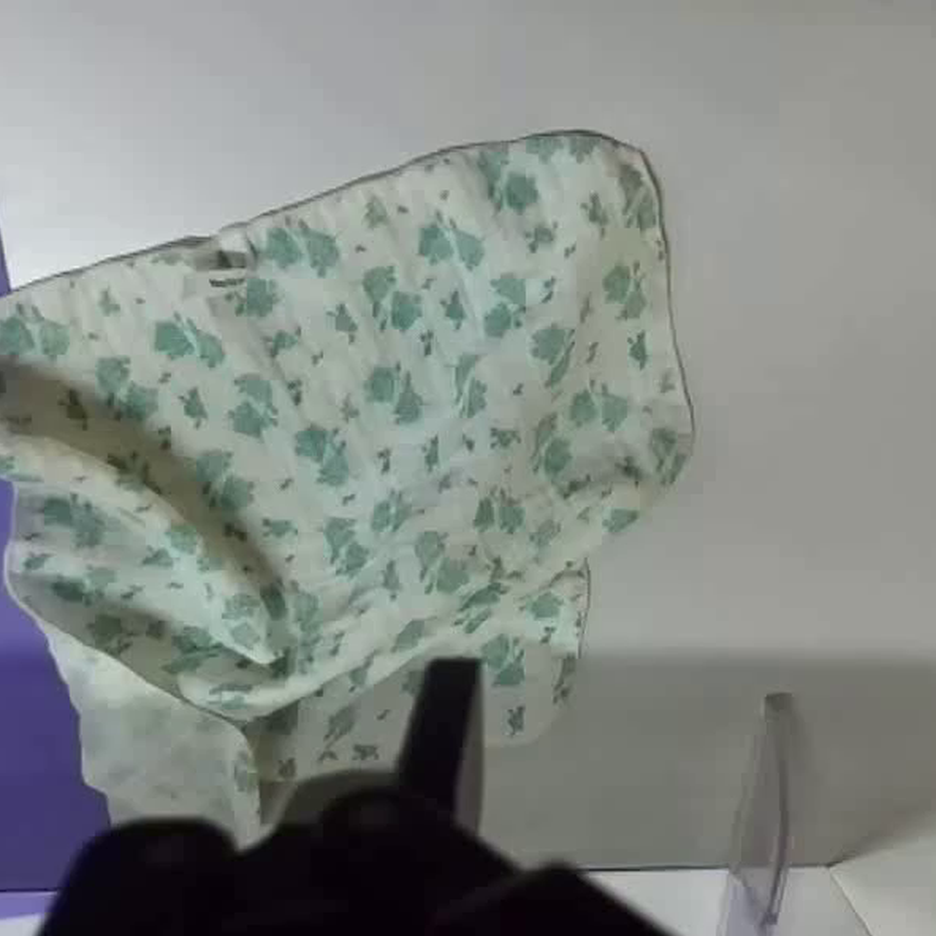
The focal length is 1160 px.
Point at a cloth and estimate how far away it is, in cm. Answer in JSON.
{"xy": [388, 382], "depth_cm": 45.7}
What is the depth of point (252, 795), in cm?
48.3
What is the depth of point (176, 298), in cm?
42.5
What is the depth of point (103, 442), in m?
0.45
